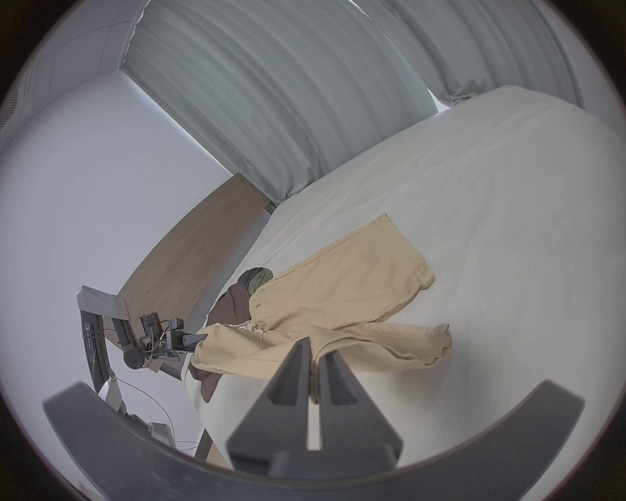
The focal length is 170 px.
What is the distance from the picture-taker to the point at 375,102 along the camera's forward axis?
29.53 inches

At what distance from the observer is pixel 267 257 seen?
0.770m

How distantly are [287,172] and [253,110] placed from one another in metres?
0.529

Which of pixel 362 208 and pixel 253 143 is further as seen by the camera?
pixel 253 143

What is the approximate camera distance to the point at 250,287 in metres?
0.592

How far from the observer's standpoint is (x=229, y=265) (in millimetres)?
1087

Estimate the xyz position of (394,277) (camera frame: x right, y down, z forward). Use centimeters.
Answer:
(14.2, 4.6, 27.4)

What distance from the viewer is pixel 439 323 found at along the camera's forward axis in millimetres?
179

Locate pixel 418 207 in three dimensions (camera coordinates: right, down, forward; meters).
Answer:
(0.243, -0.100, 0.342)

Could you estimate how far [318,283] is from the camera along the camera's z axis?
0.397 meters

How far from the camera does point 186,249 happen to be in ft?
2.932

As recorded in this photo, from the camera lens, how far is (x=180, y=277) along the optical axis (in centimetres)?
81.9

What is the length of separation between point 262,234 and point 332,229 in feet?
2.396

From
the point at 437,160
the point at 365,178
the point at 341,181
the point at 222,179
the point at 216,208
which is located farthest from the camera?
the point at 222,179

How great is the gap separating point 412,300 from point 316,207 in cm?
64.5

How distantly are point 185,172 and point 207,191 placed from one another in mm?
251

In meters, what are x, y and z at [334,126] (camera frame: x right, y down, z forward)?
(0.138, -0.802, 0.934)

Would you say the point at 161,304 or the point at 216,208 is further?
the point at 216,208

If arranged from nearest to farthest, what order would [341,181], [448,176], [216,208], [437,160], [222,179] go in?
1. [448,176]
2. [437,160]
3. [341,181]
4. [216,208]
5. [222,179]

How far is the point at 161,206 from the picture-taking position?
87.6cm

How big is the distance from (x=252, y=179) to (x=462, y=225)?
58.39 inches

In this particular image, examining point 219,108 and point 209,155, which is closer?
point 219,108

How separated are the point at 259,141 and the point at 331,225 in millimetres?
1030
